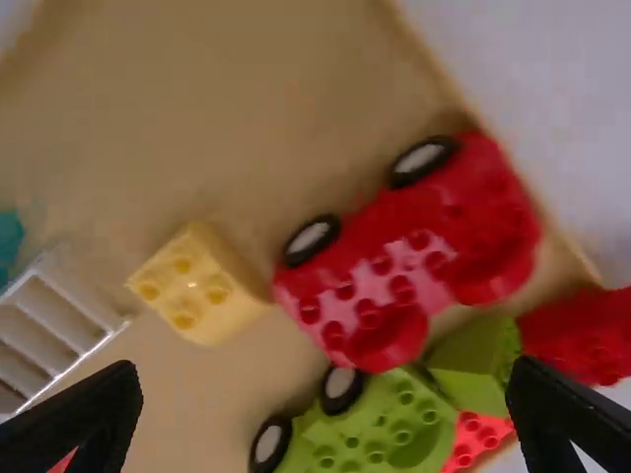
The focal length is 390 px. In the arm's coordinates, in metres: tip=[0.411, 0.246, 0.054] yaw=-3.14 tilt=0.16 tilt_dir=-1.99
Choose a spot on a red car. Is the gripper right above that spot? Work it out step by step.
Red car: pixel (450, 236)
Going straight down, the gripper lands at: (316, 297)
Offset right in the picture: about 0.045 m
Offset up in the picture: about 0.024 m
Picture right, in the arm's axes = (cos(yaw), sin(yaw)) = (cos(-3.14), sin(-3.14)) = (-1.000, -0.002)
Picture up, in the arm's axes = (-sin(yaw), cos(yaw)) = (0.002, -1.000)
Move = offset right * picture right + offset up * picture up = 0.045 * (-1.000, -0.002) + 0.024 * (0.002, -1.000) = (-0.045, -0.024) m
Goal = tip + move = (0.411, 0.246) + (-0.045, -0.024) = (0.366, 0.222) m
Length of the move = sqrt((-0.045)^2 + (-0.024)^2) = 0.051 m
Lined up (within 0.02 m)? 0.051 >= 0.02, so no
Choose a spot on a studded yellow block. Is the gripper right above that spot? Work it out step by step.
Studded yellow block: pixel (198, 283)
Going straight down, the gripper lands at: (316, 297)
Offset right in the picture: about -0.043 m
Offset up in the picture: about 0.004 m
Picture right, in the arm's axes = (cos(yaw), sin(yaw)) = (cos(-3.14), sin(-3.14)) = (-1.000, -0.002)
Picture up, in the arm's axes = (-sin(yaw), cos(yaw)) = (0.002, -1.000)
Move = offset right * picture right + offset up * picture up = -0.043 * (-1.000, -0.002) + 0.004 * (0.002, -1.000) = (0.043, -0.004) m
Goal = tip + move = (0.411, 0.246) + (0.043, -0.004) = (0.454, 0.242) m
Length of the move = sqrt(0.043^2 + (-0.004)^2) = 0.043 m
Lined up (within 0.02 m)? 0.043 >= 0.02, so no
